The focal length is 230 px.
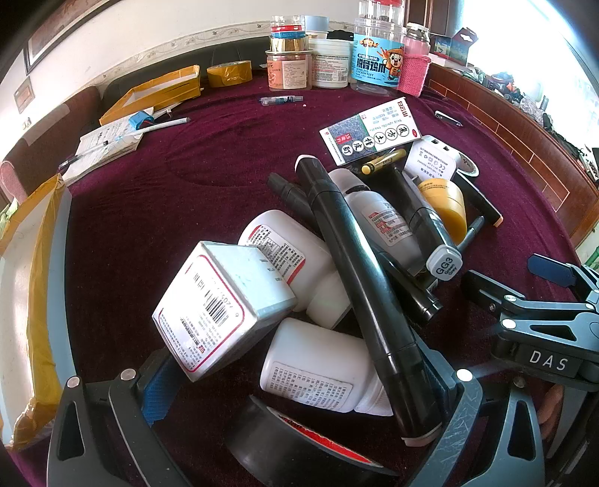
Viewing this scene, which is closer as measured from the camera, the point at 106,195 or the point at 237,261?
the point at 237,261

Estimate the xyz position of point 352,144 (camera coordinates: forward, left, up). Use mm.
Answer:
(164, -45, 91)

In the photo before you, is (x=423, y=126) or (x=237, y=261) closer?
(x=237, y=261)

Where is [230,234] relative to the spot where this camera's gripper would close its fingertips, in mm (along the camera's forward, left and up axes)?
(20, 44, 51)

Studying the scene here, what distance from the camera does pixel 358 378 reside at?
2.97 inches

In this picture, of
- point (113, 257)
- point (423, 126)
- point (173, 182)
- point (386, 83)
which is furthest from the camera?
point (386, 83)

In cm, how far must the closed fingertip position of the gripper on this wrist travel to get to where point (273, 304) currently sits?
5.3

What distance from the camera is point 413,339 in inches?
2.72

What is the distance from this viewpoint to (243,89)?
0.355m

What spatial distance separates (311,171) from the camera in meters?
0.112

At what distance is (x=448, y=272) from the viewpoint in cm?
9.6

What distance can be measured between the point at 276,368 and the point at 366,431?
0.061m

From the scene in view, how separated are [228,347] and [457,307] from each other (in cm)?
13.5

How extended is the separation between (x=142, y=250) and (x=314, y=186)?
0.431 ft

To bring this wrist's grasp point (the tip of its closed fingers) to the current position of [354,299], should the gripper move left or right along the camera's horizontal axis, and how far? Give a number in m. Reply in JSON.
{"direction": "right", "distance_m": 0.021}

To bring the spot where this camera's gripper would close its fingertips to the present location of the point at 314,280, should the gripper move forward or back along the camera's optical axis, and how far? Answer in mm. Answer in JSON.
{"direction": "back", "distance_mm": 32}

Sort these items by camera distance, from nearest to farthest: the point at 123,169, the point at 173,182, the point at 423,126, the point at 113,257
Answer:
the point at 113,257 → the point at 173,182 → the point at 123,169 → the point at 423,126

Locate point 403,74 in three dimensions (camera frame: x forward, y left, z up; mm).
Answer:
(324, -223, 383)

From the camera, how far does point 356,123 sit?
0.151 m

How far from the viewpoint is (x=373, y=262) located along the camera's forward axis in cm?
8.3

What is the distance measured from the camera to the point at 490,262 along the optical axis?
13.7cm

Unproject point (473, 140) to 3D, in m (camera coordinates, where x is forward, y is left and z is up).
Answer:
(0.267, -0.304, 0.202)

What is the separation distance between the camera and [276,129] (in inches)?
9.34

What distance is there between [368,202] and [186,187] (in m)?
0.154

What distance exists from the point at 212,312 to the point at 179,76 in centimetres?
77.1

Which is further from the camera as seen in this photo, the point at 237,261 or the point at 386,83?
the point at 386,83

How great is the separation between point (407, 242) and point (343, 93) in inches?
14.39
